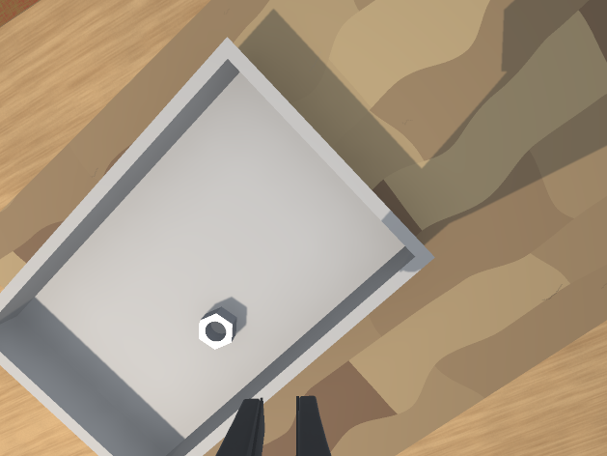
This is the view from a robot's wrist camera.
### Is it the case that the spot at (477,230) lies farther from the camera than the spot at (25,421)?
no

### Is it the case that the spot at (133,260) lies farther from the camera than the spot at (228,64)?
yes

### What is the distance between the nut at (213,335) and the tray at (194,255), measured point to point? Give it in centimetres.
~4.9 centimetres

### distance camera the nut at (213,335)
Give it in centimetres.
~21.8 centimetres

### how far away is the tray at (194,255) from the camera in this shot
Give it in centimetres.
~21.5 centimetres

### For this image, determine the depth of the spot at (332,184). Give it in centimetres.
~20.2 centimetres

### Estimate the camera's range to the spot at (349,377). Give it in centimetres.
~22.4 centimetres

